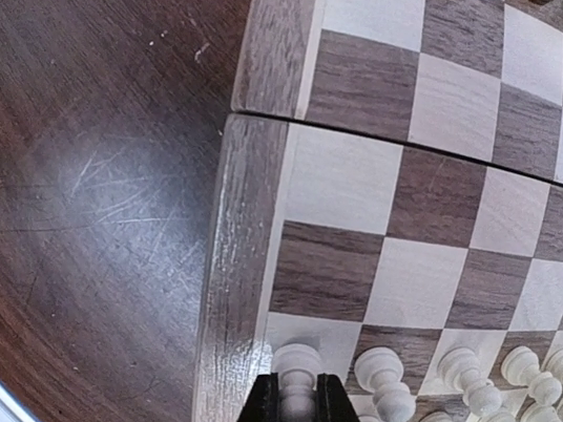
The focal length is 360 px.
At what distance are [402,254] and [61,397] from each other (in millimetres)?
175

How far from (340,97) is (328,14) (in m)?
0.025

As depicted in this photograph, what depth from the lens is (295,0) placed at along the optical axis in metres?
0.091

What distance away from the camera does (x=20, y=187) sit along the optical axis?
0.405 feet

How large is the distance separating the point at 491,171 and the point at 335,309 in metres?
0.067

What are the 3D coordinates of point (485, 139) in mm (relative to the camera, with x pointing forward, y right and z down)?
(99, 65, -23)

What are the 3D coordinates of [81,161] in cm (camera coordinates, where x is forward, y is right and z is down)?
(12.3, -7.8, -1.9)

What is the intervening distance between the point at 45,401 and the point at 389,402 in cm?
17.2

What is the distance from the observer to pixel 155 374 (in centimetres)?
13.9

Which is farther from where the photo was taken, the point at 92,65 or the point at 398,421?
the point at 92,65

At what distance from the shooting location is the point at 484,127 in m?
0.098

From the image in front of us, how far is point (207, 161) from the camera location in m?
0.124

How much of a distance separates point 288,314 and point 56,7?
0.493 feet

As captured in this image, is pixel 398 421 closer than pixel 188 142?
Yes

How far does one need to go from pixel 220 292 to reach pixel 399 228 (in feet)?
0.189

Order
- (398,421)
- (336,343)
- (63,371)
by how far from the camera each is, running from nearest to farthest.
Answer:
(398,421), (336,343), (63,371)

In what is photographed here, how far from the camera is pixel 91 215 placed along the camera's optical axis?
126mm

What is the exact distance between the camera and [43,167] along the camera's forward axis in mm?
122

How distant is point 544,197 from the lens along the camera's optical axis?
0.103m

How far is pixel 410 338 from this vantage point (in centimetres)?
11.1

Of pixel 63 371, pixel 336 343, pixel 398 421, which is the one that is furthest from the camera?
pixel 63 371

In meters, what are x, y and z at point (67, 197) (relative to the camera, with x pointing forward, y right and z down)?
(0.125, -0.085, -0.005)

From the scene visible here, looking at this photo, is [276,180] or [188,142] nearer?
[276,180]
